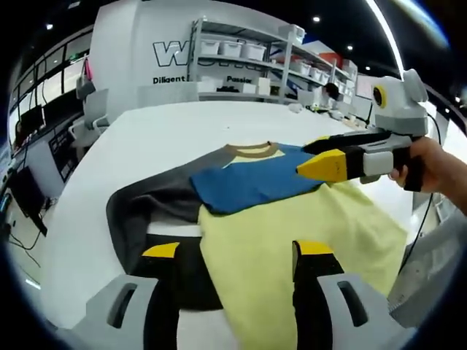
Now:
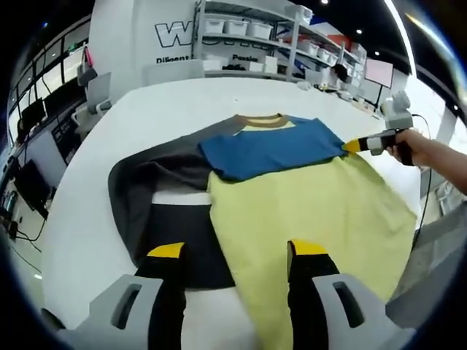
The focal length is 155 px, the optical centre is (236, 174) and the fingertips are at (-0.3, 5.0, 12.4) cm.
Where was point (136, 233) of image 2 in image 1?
[133, 261]
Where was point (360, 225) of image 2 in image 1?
[346, 250]
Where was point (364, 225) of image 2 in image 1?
[350, 249]
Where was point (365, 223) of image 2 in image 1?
[351, 247]
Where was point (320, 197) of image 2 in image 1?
[306, 226]
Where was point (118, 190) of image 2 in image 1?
[116, 222]
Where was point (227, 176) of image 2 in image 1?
[216, 210]
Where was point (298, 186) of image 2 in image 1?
[285, 217]
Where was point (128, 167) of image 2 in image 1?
[125, 199]
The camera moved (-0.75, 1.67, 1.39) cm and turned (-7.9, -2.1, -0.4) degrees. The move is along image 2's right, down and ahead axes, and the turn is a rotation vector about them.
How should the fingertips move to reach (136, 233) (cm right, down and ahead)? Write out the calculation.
Match in image 1: (133, 261)
Lens distortion: too large to triangulate
Depth by eye ≈ 11.9 cm
Right of the camera ≈ -9.8 cm
Down from the camera ≈ 5.7 cm
From the fingertips = (right, down, depth) - fingertips = (-9.8, 5.7, 11.9) - (-0.3, 5.0, 12.4) = (-9.5, 0.7, -0.5) cm
Between the fingers? no
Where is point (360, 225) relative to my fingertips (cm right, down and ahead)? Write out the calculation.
Match in image 1: (346, 250)
Lens distortion: too large to triangulate
Depth by eye ≈ 14.8 cm
Right of the camera ≈ 16.3 cm
Down from the camera ≈ 6.8 cm
From the fingertips = (right, down, depth) - fingertips = (16.3, 6.8, 14.8) - (-0.3, 5.0, 12.4) = (16.6, 1.8, 2.4) cm
Between the fingers? no
